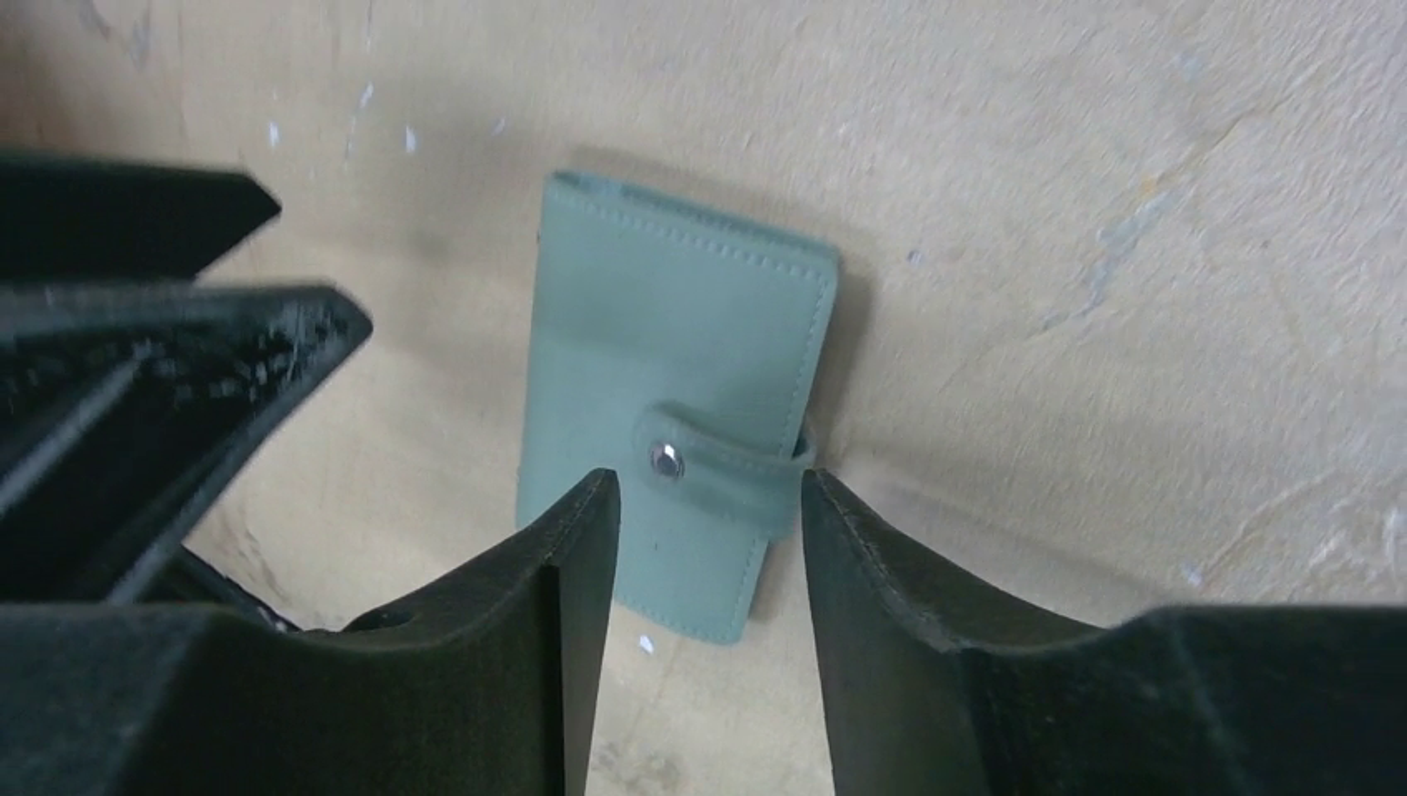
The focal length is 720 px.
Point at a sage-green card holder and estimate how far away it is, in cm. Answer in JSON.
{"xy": [681, 294], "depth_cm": 16.2}
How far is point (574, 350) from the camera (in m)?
0.18
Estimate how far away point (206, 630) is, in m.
0.03
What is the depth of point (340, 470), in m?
0.28
